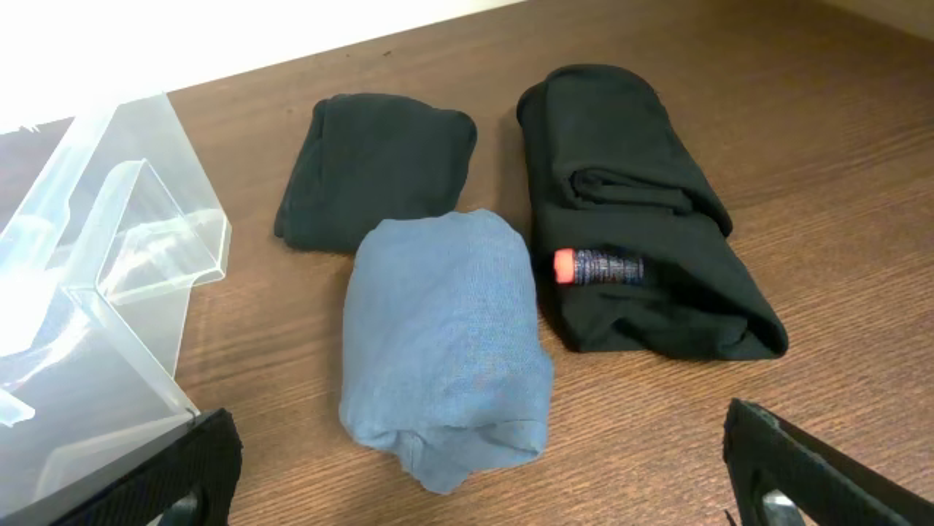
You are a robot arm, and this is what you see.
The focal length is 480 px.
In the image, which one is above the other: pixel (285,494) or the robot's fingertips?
In the image, the robot's fingertips are above pixel (285,494).
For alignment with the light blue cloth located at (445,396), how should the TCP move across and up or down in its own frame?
To center the light blue cloth located at (445,396) on the tool axis, the gripper moves 0.7 centimeters to the left and 5.2 centimeters down.
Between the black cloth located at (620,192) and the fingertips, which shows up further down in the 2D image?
In the 2D image, the fingertips appear further down.
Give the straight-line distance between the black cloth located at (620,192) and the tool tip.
Measured from the fingertips, the black cloth located at (620,192) is 20.0 centimeters away.
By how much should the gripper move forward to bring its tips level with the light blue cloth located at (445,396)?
The forward distance from the fingertips along the tool axis to the light blue cloth located at (445,396) is 7.2 centimeters.
